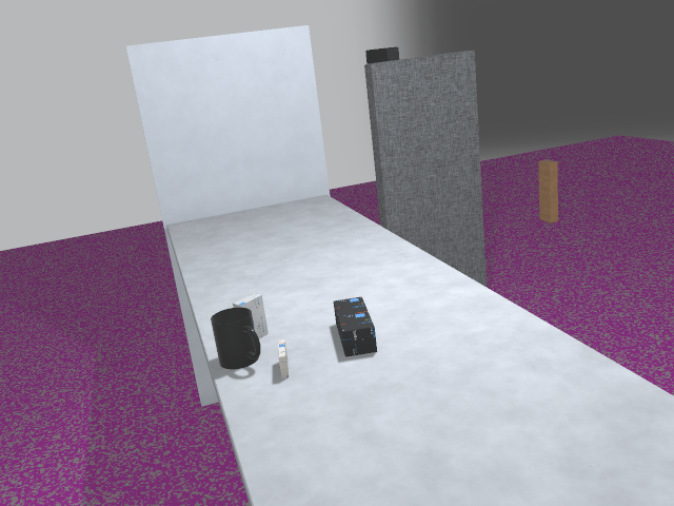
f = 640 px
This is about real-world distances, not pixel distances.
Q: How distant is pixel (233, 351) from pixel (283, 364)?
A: 104mm
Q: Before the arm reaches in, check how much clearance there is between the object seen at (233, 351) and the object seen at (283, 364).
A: 30mm
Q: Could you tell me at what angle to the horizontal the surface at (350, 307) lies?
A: 0°
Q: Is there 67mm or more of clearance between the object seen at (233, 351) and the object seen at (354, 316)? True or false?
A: true
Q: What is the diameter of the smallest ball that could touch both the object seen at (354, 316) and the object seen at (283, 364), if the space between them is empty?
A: 98mm
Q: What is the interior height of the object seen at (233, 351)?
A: 81mm
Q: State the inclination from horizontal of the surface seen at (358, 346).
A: 90°
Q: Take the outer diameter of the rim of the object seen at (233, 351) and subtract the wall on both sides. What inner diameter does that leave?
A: 69mm
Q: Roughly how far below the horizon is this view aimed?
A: 18°
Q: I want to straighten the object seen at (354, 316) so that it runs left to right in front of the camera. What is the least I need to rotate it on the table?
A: 84°
